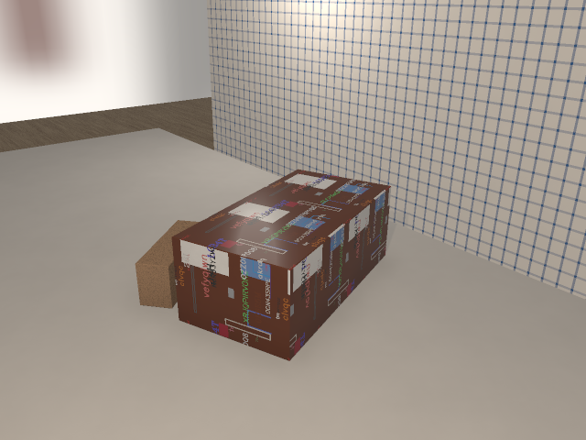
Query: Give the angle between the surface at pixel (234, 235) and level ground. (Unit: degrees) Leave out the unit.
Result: 0
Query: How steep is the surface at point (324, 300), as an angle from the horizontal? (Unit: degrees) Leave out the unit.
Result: 90
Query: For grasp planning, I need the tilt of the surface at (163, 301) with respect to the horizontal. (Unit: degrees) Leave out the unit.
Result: 90
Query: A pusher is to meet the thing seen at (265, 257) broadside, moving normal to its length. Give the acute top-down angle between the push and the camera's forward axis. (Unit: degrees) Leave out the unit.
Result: 60
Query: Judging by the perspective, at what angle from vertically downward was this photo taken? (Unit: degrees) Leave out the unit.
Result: 67
